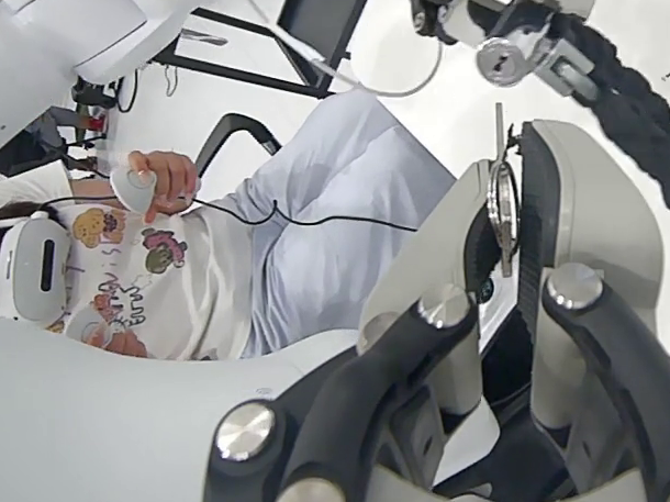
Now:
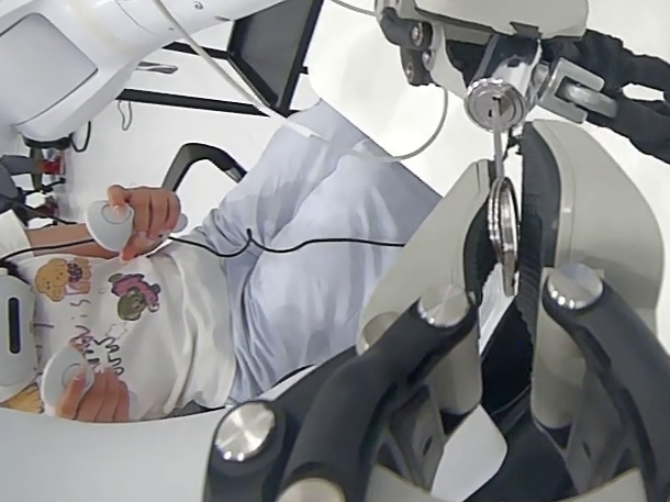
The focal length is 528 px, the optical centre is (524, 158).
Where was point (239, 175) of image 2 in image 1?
[274, 148]
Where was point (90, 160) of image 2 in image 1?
[133, 121]
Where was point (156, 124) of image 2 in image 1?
[201, 92]
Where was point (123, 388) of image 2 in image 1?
[140, 346]
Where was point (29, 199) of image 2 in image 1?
[71, 151]
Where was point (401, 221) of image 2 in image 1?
[421, 207]
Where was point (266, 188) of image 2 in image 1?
[297, 164]
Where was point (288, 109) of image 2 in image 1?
[326, 90]
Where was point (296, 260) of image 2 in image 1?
[318, 235]
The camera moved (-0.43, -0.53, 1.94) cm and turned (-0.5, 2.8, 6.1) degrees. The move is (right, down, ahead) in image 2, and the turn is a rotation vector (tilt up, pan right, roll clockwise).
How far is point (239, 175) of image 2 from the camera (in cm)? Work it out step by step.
Same point in image 1: (274, 148)
Lens distortion: small
Without the rotation = (274, 148) rotated by (0.5, -2.8, -6.1) degrees = (242, 172)
Parallax in x = 242 - 239 = 3 px, too small to triangulate
Estimated depth ≈ 107.8 cm
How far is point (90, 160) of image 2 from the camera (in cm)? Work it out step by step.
Same point in image 1: (133, 121)
Lens distortion: too large to triangulate
Estimated depth ≈ 355.6 cm
